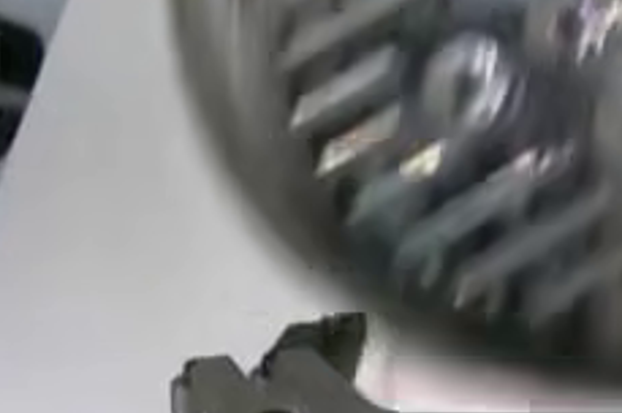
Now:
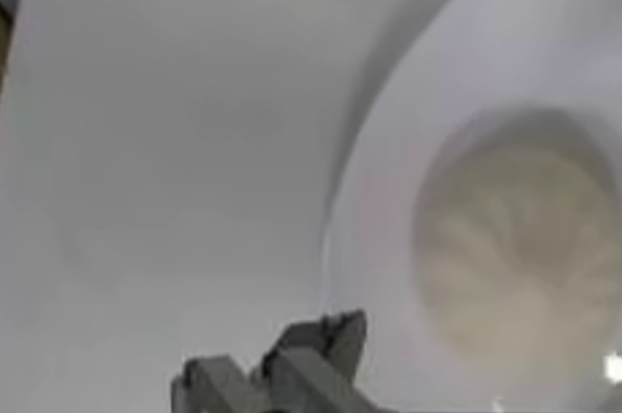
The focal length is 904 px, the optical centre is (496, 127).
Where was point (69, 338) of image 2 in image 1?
out of view
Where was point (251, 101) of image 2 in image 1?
out of view
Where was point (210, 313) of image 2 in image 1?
out of view
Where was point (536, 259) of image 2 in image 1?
out of view
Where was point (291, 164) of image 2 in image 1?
out of view
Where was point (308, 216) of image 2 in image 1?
out of view
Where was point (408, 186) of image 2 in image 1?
out of view
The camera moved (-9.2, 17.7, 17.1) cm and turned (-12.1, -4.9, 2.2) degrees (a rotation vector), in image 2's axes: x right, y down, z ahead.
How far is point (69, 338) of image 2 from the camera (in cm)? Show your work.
Match in image 1: out of view, so can't triangulate
Depth ≈ 33.8 cm
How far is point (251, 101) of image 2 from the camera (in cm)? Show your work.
Match in image 1: out of view, so can't triangulate
Depth ≈ 34.0 cm
